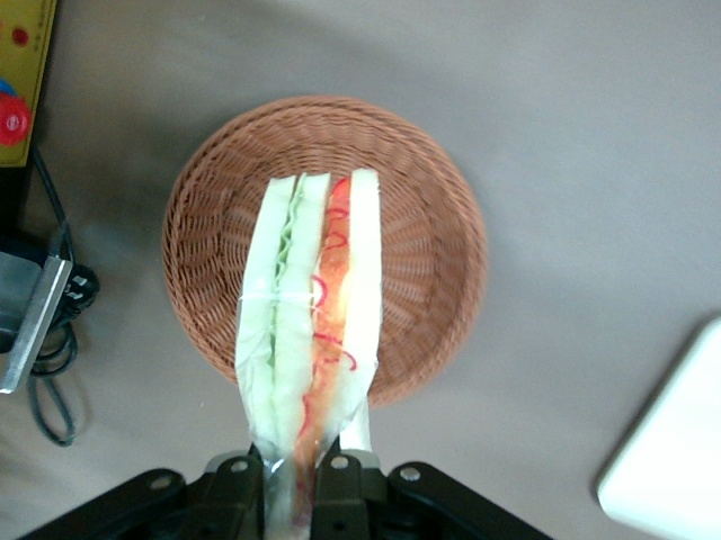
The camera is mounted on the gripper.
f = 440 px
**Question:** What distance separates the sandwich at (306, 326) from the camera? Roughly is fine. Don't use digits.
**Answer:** Fourteen centimetres.

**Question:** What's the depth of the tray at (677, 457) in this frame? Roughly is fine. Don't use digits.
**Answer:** Forty-eight centimetres.

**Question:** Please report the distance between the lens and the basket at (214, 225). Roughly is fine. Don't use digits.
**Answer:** Forty-two centimetres.

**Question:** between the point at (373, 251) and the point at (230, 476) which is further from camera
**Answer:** The point at (373, 251).

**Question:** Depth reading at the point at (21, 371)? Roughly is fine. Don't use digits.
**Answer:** Forty-one centimetres.

